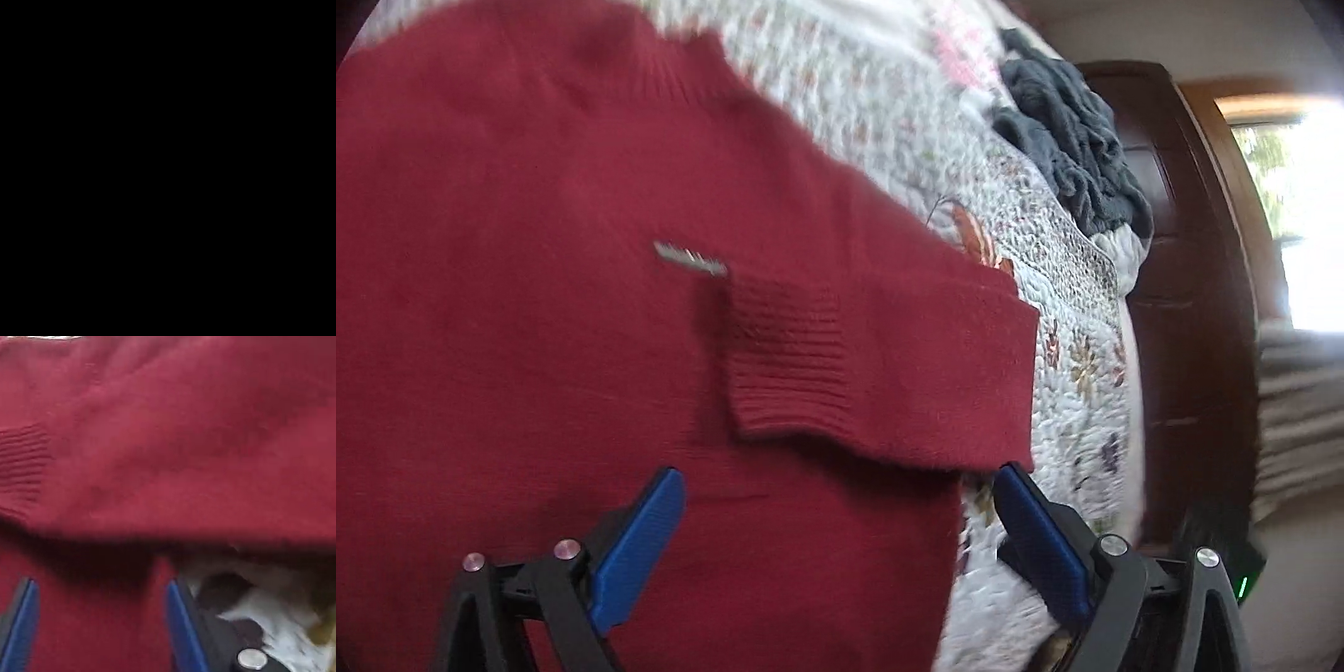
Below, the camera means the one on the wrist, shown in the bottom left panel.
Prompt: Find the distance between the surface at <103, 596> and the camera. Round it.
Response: Relative to the camera, the surface at <103, 596> sits at a depth of 19cm.

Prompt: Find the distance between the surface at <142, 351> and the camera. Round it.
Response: Relative to the camera, the surface at <142, 351> sits at a depth of 26cm.

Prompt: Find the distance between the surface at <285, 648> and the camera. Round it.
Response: Relative to the camera, the surface at <285, 648> sits at a depth of 16cm.

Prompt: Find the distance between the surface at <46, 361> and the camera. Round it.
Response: Relative to the camera, the surface at <46, 361> sits at a depth of 29cm.

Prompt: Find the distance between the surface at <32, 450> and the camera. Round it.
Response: Relative to the camera, the surface at <32, 450> sits at a depth of 24cm.

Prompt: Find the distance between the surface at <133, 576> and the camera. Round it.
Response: Relative to the camera, the surface at <133, 576> sits at a depth of 19cm.

